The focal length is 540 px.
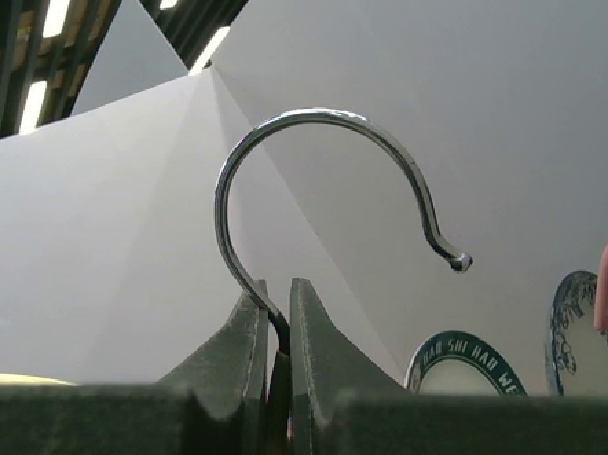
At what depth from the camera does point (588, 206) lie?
30.42 inches

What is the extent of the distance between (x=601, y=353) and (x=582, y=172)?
1.191 ft

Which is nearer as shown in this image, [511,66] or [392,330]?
[511,66]

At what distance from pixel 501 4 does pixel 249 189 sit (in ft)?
1.973

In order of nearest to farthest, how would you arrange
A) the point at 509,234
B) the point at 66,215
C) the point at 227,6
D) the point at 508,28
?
1. the point at 508,28
2. the point at 509,234
3. the point at 66,215
4. the point at 227,6

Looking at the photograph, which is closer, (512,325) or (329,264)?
(512,325)

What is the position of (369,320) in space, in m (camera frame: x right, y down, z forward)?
(0.143, 0.206, 1.198)

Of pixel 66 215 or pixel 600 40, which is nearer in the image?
pixel 600 40

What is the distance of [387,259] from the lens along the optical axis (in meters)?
1.087

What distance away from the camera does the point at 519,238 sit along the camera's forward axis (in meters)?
0.868

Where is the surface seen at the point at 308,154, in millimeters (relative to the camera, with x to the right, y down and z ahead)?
(9, -150, 1115)

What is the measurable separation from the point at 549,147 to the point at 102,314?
2.489 feet

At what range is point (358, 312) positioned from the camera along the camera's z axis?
1193mm

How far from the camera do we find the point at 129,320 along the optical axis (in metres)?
0.941

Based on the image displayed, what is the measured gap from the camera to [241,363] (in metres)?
0.088

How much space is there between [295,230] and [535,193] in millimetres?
512

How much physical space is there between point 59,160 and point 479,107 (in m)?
0.729

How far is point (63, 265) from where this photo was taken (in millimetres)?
915

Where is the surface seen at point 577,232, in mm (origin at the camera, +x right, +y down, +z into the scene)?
(400, 8, 800)

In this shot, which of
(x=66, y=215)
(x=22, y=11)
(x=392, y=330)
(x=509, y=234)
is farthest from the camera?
(x=22, y=11)

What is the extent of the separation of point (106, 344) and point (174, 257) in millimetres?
199

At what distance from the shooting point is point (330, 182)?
1104 millimetres

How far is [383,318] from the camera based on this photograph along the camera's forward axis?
1.171m
